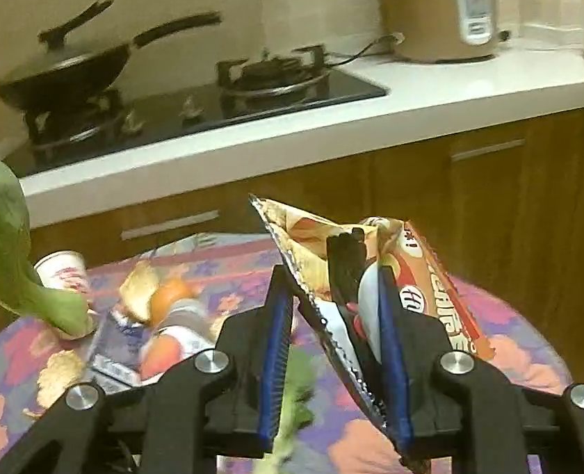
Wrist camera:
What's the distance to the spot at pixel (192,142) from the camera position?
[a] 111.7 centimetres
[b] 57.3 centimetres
[b]
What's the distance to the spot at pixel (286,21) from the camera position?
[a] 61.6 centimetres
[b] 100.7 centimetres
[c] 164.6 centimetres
[b]
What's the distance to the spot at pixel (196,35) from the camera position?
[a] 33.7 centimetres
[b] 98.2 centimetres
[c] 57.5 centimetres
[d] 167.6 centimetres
[b]
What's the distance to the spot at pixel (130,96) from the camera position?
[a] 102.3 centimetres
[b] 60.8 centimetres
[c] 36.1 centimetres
[a]
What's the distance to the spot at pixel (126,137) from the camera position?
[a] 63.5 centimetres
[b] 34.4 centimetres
[a]
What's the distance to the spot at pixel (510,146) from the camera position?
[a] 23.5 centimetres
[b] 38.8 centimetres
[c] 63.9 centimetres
[c]
